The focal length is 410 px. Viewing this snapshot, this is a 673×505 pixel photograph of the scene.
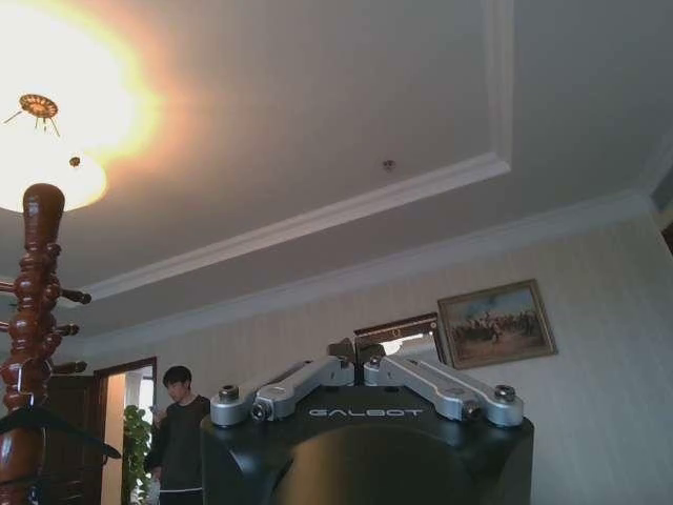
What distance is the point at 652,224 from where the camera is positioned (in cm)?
316.1

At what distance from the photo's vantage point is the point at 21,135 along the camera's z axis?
1.467 m

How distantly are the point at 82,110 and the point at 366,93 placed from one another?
1.352 meters

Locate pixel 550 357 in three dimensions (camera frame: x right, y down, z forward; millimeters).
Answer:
(1691, 781, 3158)

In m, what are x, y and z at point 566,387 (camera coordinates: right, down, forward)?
(1.760, 0.987, 3.060)

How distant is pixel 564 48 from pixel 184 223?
2.530 m

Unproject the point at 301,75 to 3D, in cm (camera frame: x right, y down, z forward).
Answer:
(-14.0, -83.7, 189.3)

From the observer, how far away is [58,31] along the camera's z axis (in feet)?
5.034

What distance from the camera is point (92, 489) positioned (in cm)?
440.6

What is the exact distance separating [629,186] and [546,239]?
70.9cm

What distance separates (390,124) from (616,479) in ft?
9.281

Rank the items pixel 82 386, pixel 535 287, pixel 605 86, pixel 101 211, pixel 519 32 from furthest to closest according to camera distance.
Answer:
pixel 82 386, pixel 535 287, pixel 101 211, pixel 605 86, pixel 519 32

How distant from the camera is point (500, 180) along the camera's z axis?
2.819m

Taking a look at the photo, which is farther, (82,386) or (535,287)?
(82,386)

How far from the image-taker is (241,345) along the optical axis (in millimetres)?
4229

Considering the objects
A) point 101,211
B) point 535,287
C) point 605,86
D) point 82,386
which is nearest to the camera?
point 605,86

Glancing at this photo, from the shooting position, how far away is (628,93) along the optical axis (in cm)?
214.8

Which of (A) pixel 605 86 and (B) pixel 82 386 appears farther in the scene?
(B) pixel 82 386

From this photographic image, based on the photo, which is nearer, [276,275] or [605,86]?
[605,86]

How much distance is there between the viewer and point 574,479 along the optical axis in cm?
287.7

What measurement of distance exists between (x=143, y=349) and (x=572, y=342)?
4.337 metres

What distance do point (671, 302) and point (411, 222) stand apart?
196.4 centimetres

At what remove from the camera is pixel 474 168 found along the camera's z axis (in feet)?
9.099
